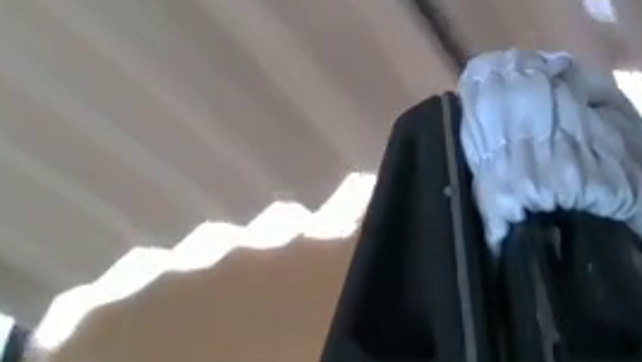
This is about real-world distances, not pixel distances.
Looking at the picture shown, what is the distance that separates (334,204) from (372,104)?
276 mm

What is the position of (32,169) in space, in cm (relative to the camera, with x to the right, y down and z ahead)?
(-49.9, -2.4, 145.3)

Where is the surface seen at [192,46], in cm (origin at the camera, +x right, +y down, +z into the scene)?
(-18.6, -20.1, 119.4)

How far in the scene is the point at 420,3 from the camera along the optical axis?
76.0 centimetres

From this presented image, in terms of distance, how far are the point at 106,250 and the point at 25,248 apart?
16.0 centimetres

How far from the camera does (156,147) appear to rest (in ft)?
4.531

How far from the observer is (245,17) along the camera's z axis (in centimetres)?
114.0

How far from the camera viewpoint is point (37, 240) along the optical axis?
5.433 feet

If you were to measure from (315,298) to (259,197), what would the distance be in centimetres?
21.1

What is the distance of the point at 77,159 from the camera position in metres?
1.419

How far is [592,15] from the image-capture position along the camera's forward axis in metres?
1.091

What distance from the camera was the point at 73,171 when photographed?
4.767ft

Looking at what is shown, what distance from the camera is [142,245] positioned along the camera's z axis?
1.646m

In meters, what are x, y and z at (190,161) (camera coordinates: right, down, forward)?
(-0.221, -0.036, 1.409)

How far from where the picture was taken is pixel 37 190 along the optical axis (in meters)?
1.511
